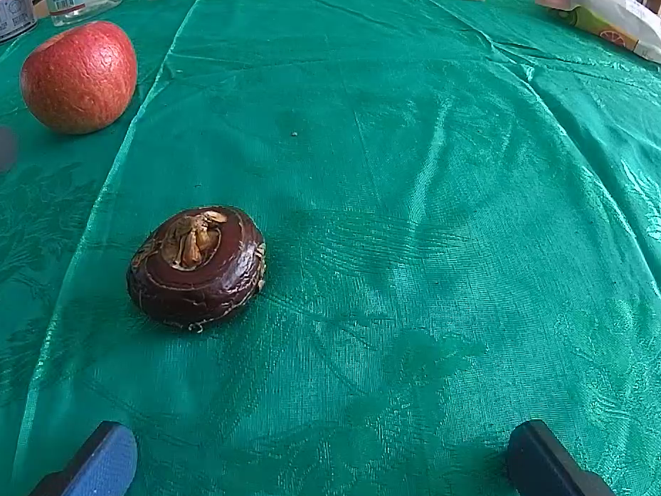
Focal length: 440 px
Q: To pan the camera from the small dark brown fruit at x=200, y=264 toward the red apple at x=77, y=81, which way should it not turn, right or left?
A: Right.
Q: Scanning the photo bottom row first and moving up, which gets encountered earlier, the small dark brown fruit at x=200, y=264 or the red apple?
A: The small dark brown fruit.
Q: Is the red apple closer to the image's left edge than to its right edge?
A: Yes.
